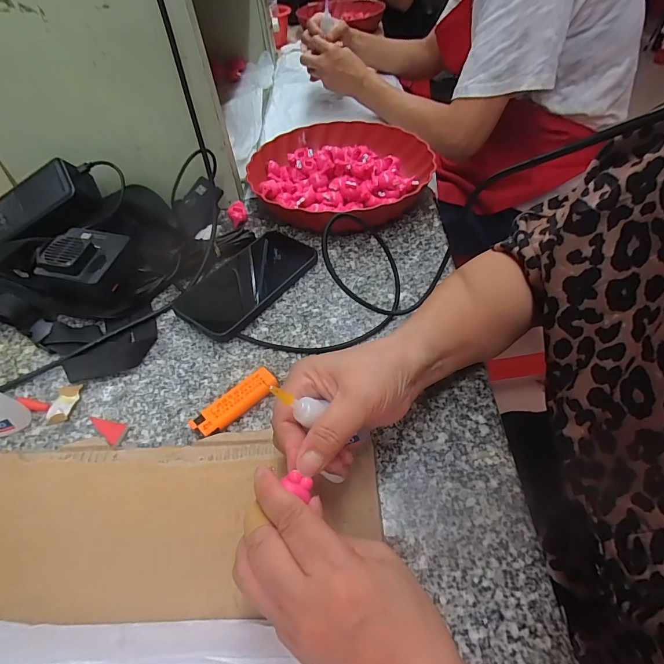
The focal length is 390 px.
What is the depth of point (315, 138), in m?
0.51
